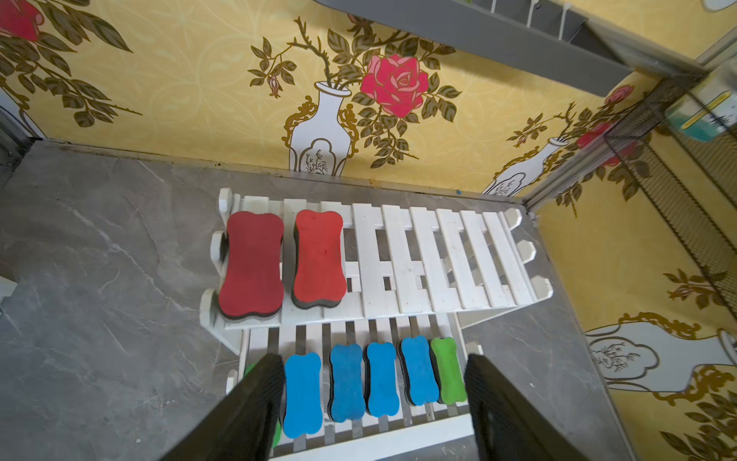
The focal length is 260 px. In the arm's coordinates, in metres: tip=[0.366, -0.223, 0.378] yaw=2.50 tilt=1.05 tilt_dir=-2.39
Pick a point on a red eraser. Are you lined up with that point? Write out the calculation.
Red eraser: pixel (252, 293)
Where the gripper would land if lowered straight down: (308, 386)
Gap right in the image ≈ -0.057 m
Gap up in the image ≈ 0.045 m
Image right, in the arm's axes = (cos(yaw), sin(yaw)) = (cos(2.50), sin(2.50)) = (-0.801, 0.598)
Image up, in the arm's axes = (-sin(yaw), cos(yaw)) = (-0.598, -0.801)
Move = gap right × image right + gap up × image up = -0.057 × (-0.801, 0.598) + 0.045 × (-0.598, -0.801) = (0.019, -0.070) m
Goal = tip + move = (0.366, -0.223) + (0.019, -0.070) = (0.385, -0.293) m
Length of the move = √(0.019² + (-0.070)²) = 0.073 m
Lined up (within 0.02 m)? 0.073 ≥ 0.02, so no
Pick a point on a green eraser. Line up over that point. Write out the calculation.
Green eraser: pixel (449, 377)
Where the gripper would land if lowered straight down: (308, 386)
Gap right in the image ≈ 0.172 m
Gap up in the image ≈ 0.011 m
Image right, in the arm's axes = (cos(yaw), sin(yaw)) = (cos(2.50), sin(2.50)) = (-0.801, 0.598)
Image up, in the arm's axes = (-sin(yaw), cos(yaw)) = (-0.598, -0.801)
Move = gap right × image right + gap up × image up = 0.172 × (-0.801, 0.598) + 0.011 × (-0.598, -0.801) = (-0.144, 0.094) m
Goal = tip + move = (0.366, -0.223) + (-0.144, 0.094) = (0.222, -0.129) m
Length of the move = √((-0.144)² + 0.094²) = 0.172 m
Lined up before moving (within 0.02 m)? 0.172 ≥ 0.02, so no
